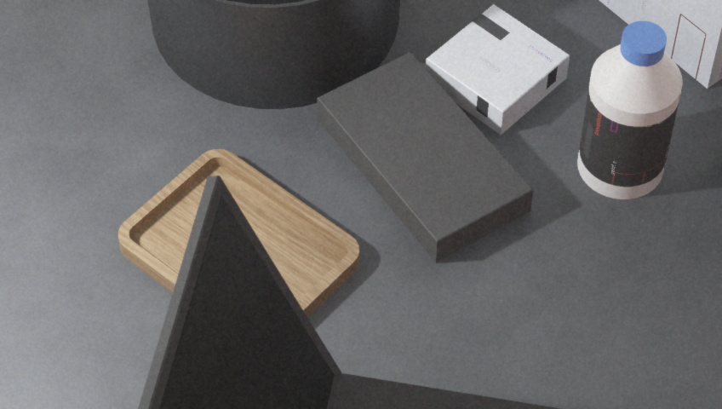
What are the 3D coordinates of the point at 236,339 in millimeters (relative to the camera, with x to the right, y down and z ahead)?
(-74, 80, 1093)

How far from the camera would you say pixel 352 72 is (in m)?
1.388

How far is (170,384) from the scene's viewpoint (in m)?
1.014

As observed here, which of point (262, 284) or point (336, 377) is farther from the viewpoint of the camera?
point (336, 377)

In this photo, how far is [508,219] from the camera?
1.322 m

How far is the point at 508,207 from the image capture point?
130.9 centimetres

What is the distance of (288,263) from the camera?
1.302 m

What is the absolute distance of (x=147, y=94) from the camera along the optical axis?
1.399 metres

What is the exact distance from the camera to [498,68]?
4.522 feet

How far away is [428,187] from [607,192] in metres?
0.133

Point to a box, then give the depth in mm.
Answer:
(498, 68), 1378 mm

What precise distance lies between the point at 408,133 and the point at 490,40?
0.361 feet

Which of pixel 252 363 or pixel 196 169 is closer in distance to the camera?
pixel 252 363

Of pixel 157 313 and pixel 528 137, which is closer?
pixel 157 313

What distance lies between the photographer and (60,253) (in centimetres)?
131.0

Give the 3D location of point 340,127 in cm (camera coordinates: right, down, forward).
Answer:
(-1.5, -5.6, 134.9)

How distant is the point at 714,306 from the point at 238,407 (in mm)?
376

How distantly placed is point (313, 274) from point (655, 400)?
9.89 inches
